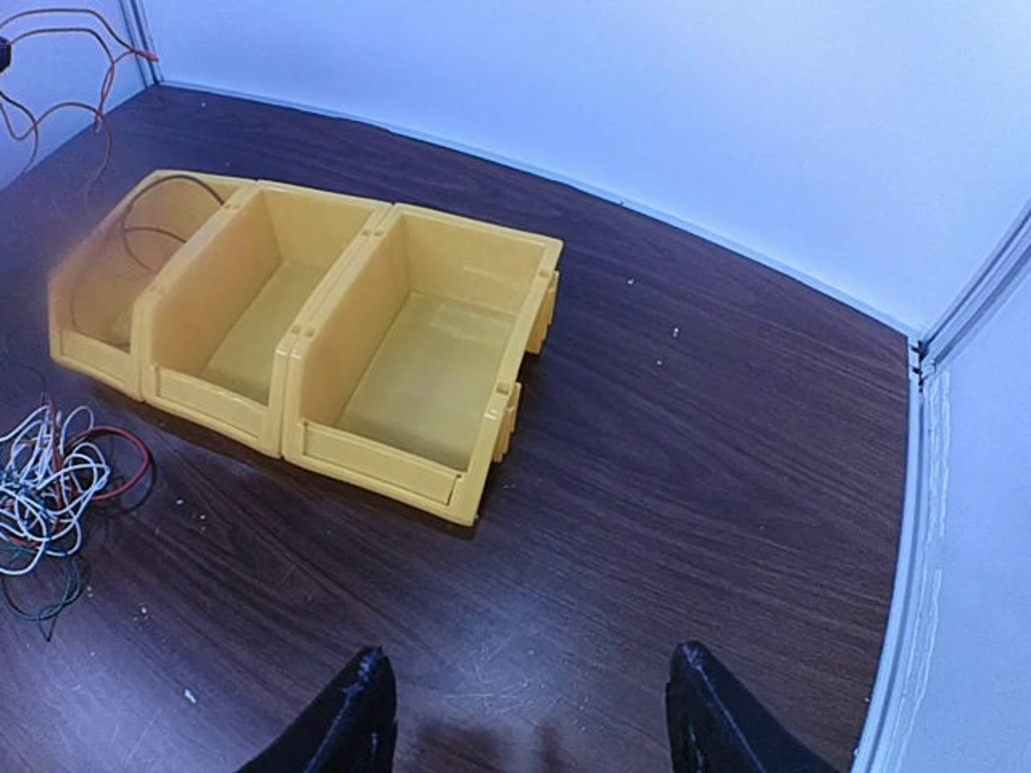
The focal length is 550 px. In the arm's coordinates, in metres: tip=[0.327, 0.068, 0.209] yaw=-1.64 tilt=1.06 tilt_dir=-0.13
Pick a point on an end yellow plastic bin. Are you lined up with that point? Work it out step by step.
End yellow plastic bin: at (403, 387)
Going straight down, the gripper lands at: (500, 715)
Gap right in the picture ≈ -0.066 m
Gap up in the picture ≈ 0.204 m
Picture right, in the arm's axes = (cos(yaw), sin(yaw)) = (cos(-1.64), sin(-1.64)) = (-0.069, -0.998)
Picture up, in the arm's axes = (-sin(yaw), cos(yaw)) = (0.998, -0.069)
Move = gap right × picture right + gap up × picture up = -0.066 × (-0.069, -0.998) + 0.204 × (0.998, -0.069) = (0.208, 0.052) m
New position = tip + move = (0.327, 0.068) + (0.208, 0.052) = (0.535, 0.120) m
Length of the move = √(0.208² + 0.052²) = 0.214 m
Lined up (within 0.02 m)? 0.214 ≥ 0.02, so no
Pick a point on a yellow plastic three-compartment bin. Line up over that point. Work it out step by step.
Yellow plastic three-compartment bin: at (348, 334)
Going straight down, the gripper lands at: (500, 715)
Gap right in the picture ≈ -0.097 m
Gap up in the picture ≈ 0.209 m
Picture right, in the arm's axes = (cos(yaw), sin(yaw)) = (cos(-1.64), sin(-1.64)) = (-0.069, -0.998)
Picture up, in the arm's axes = (-sin(yaw), cos(yaw)) = (0.998, -0.069)
Move = gap right × picture right + gap up × picture up = -0.097 × (-0.069, -0.998) + 0.209 × (0.998, -0.069) = (0.215, 0.082) m
New position = tip + move = (0.327, 0.068) + (0.215, 0.082) = (0.542, 0.150) m
Length of the move = √(0.215² + 0.082²) = 0.230 m
Lined up to begin with (within 0.02 m)? 0.230 ≥ 0.02, so no
